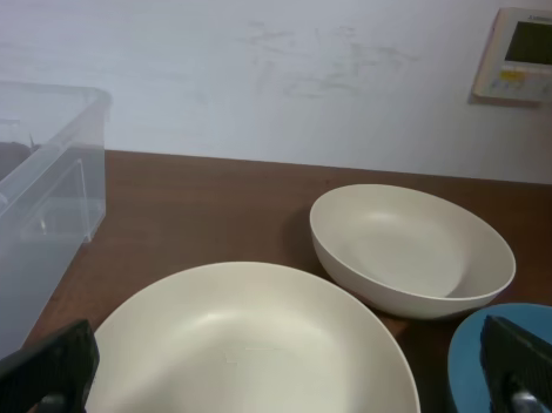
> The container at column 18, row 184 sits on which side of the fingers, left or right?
left
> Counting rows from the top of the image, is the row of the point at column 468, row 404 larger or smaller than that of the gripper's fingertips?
larger
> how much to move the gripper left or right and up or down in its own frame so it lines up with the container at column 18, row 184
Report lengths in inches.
left 6.7 inches and down 0.8 inches
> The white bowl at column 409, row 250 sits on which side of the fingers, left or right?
right
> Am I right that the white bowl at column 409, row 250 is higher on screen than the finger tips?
yes
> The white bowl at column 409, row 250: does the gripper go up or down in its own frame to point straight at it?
down
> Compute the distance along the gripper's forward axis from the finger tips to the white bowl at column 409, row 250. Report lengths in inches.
12.1 inches
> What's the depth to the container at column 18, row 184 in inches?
9.6 inches
